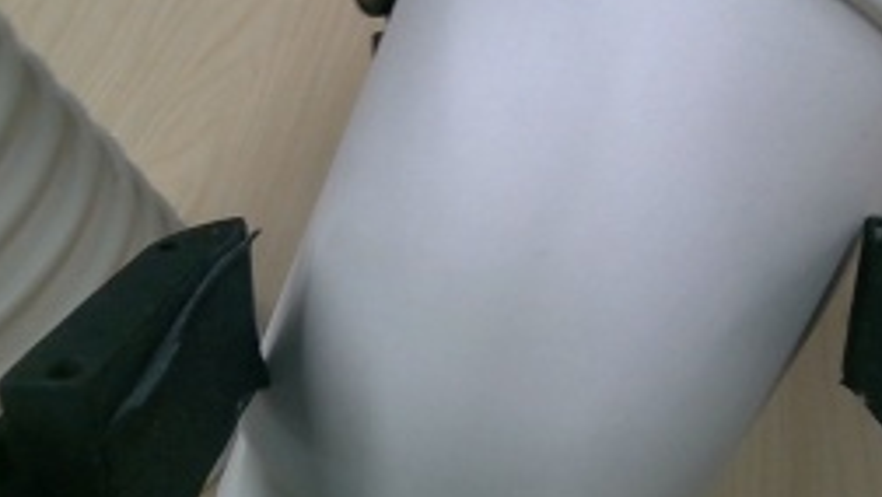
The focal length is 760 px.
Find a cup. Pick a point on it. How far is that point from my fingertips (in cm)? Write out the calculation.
Where the fingertips would meet: at (541, 260), depth ≈ 11.4 cm
Cup: at (575, 190), depth ≈ 9.4 cm
Ahead = object depth − fingertip depth = 9.4 − 11.4 = -2.0 cm
Right of the fingertips ≈ 0.3 cm
Down from the fingertips ≈ -1.0 cm
Straight-line distance = √(ahead² + right² + down²) = √((-2.0)² + 0.3² + (-1.0)²) = 2.3 cm
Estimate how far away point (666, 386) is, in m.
0.098
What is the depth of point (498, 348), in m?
0.089
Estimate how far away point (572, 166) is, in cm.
9.4
